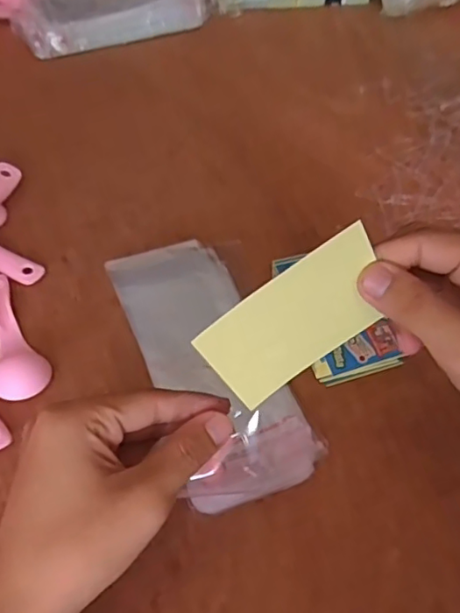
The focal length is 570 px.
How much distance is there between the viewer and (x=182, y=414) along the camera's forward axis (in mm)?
283

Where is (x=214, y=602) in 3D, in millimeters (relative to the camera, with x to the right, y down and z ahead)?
(-9, 162, 299)

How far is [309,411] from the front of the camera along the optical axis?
14.80 inches

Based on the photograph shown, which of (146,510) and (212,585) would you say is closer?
(146,510)

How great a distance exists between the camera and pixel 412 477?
34.2cm

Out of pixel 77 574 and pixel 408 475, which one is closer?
pixel 77 574

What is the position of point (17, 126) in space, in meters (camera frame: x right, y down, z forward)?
(-0.201, -0.169, 0.589)

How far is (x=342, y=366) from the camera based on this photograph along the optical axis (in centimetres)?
37.3

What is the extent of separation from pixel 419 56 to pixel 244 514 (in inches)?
23.56

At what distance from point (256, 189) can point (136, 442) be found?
29.6 centimetres

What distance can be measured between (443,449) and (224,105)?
0.41 meters

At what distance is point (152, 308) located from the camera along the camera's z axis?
426 millimetres

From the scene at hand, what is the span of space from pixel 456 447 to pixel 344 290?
159 mm

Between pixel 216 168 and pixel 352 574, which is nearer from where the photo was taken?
pixel 352 574

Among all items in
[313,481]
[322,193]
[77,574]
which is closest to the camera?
[77,574]

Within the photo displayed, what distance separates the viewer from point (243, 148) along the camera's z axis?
1.830 ft

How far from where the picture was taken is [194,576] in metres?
0.31

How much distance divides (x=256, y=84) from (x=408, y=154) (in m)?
0.18

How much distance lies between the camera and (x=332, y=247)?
26.1 cm

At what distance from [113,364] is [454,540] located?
0.25 meters

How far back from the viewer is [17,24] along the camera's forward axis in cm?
68.7

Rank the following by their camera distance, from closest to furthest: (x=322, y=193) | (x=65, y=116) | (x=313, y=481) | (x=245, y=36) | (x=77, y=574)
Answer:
(x=77, y=574) < (x=313, y=481) < (x=322, y=193) < (x=65, y=116) < (x=245, y=36)

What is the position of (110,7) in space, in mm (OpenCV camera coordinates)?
(-130, -330, 694)
